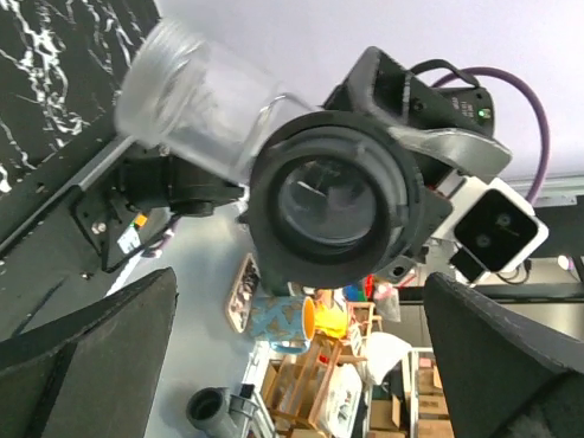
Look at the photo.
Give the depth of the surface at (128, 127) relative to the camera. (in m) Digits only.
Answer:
0.178
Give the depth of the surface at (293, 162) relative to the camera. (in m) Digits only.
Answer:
0.155
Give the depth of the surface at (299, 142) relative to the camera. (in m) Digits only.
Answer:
0.156
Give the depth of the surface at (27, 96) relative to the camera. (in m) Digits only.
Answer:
0.449
